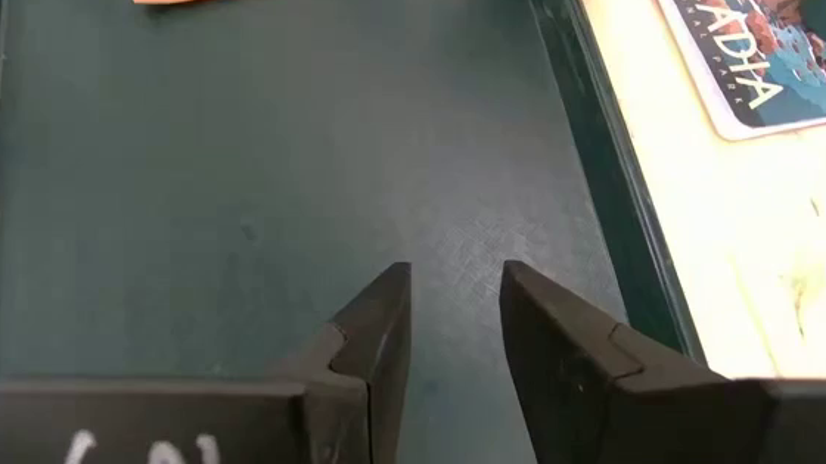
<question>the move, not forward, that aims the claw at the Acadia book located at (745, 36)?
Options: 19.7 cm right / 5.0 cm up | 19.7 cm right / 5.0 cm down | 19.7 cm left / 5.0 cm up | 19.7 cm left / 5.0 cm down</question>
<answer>19.7 cm right / 5.0 cm up</answer>
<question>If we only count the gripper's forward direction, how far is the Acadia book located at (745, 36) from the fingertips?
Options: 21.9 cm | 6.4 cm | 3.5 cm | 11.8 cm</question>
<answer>21.9 cm</answer>
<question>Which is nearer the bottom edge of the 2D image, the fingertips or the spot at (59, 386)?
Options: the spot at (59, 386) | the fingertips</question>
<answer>the spot at (59, 386)</answer>
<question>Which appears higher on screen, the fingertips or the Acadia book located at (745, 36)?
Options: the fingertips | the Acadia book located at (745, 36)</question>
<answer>the Acadia book located at (745, 36)</answer>
